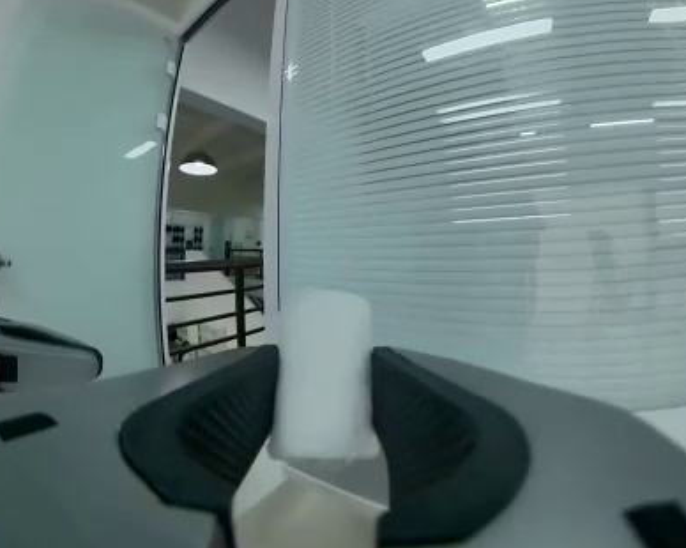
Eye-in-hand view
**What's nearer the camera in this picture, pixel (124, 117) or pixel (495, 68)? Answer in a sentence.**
Pixel (495, 68) sits closer.

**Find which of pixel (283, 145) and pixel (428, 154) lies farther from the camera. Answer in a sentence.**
Pixel (283, 145) is the more distant one.

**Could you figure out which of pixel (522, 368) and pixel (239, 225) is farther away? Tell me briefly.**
Farther: pixel (239, 225)

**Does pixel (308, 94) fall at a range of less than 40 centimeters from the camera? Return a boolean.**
False

